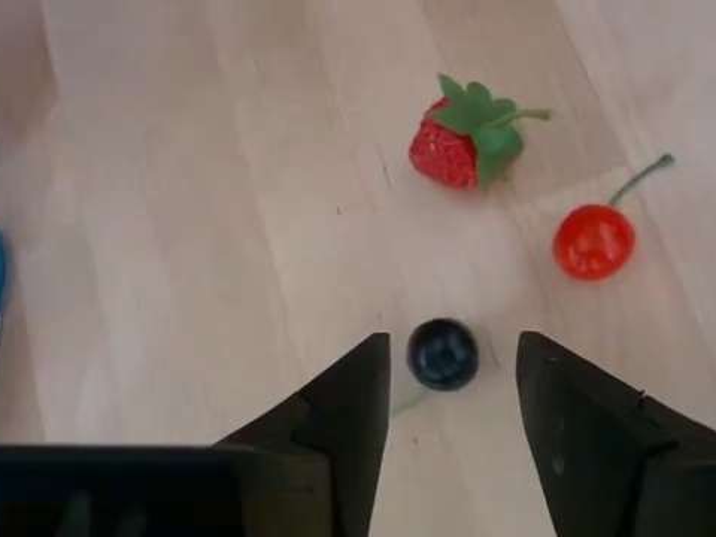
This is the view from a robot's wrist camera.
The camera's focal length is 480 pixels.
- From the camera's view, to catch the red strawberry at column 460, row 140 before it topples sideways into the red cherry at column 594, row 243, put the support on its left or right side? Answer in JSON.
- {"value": "right"}
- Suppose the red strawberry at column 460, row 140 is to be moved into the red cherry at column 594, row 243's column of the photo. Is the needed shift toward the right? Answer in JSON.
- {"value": "yes"}
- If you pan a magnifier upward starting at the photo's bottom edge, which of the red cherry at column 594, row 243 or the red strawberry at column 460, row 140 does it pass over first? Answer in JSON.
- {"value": "the red cherry"}
